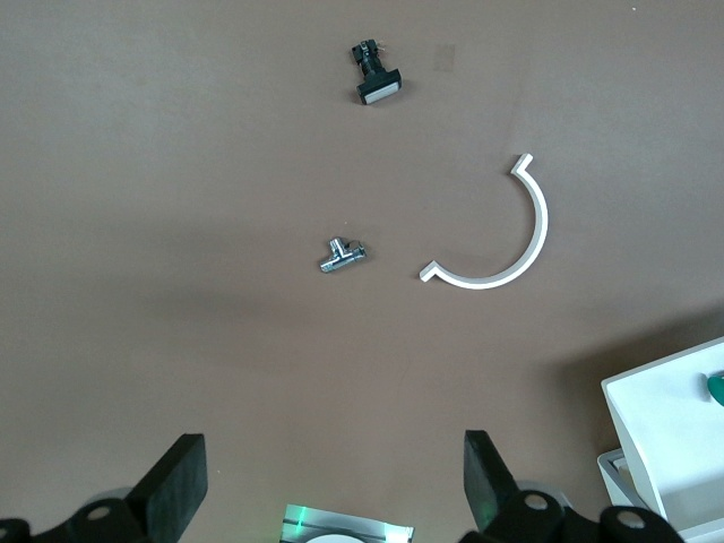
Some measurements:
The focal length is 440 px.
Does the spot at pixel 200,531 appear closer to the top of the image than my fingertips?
No.
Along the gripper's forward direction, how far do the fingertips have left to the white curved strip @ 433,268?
Estimated 15.0in.
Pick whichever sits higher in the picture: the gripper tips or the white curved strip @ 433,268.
The white curved strip @ 433,268 is higher in the picture.
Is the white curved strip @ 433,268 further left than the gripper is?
No.
